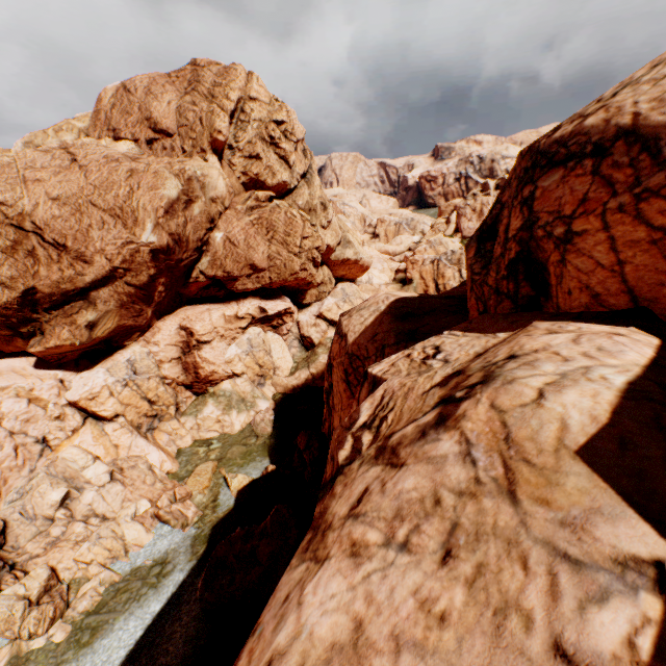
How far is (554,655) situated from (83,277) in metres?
30.0

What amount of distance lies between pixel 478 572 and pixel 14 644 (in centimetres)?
2460

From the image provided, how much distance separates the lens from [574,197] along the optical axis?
8711mm

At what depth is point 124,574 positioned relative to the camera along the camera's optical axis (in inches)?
786

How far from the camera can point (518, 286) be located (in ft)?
35.3

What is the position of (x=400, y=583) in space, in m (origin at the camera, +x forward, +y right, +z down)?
(4.24, 0.86, 3.19)

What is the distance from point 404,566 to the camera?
4375mm

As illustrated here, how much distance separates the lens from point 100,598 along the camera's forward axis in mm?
18484

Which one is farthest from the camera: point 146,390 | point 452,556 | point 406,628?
point 146,390

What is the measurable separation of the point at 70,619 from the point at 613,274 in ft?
91.4

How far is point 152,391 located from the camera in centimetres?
3019

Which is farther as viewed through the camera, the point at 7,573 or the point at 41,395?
the point at 41,395

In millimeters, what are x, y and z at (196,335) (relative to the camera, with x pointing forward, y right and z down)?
(32469, -13343, 254)

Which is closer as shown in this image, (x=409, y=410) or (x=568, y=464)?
(x=568, y=464)

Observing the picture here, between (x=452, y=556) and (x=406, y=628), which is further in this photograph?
(x=452, y=556)

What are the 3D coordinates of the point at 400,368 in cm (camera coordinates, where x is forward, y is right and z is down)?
(979, 197, 106)

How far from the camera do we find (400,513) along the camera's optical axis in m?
5.00

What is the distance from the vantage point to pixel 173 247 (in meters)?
27.8

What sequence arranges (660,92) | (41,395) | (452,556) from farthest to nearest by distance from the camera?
(41,395)
(660,92)
(452,556)

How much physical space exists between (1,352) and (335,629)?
37.3m

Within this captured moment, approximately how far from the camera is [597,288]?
8.33m

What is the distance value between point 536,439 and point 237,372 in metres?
33.1

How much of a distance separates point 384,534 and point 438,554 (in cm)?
84
